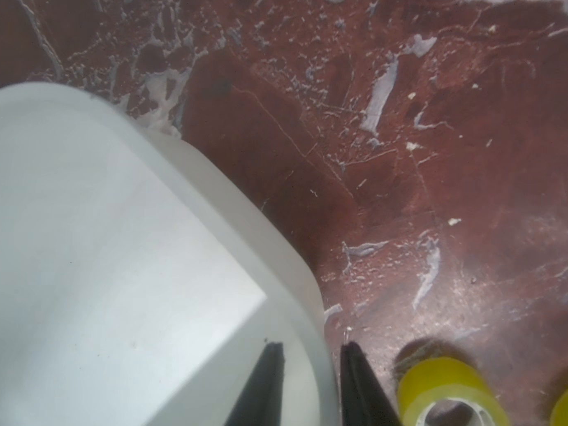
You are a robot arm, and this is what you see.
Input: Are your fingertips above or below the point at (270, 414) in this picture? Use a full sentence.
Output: In the picture, the fingertips are above the point at (270, 414).
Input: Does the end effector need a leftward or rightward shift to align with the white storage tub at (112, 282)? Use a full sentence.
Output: The white storage tub at (112, 282) lies to the gripper's left.
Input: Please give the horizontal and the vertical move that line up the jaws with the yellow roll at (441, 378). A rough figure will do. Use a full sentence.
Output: The gripper is lined up with the yellow roll at (441, 378) once it moves 6 cm to the right and 4 cm down.
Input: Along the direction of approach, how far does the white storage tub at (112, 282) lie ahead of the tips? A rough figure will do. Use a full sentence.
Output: Only counting the approach direction, the white storage tub at (112, 282) is forward of the fingertip plane by 6 cm.
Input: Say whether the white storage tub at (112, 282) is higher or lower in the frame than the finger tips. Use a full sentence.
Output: In the frame, the white storage tub at (112, 282) appears higher than the finger tips.
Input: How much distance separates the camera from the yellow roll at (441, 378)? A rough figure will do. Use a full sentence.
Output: The distance from the camera to the yellow roll at (441, 378) comes out to 13 cm.
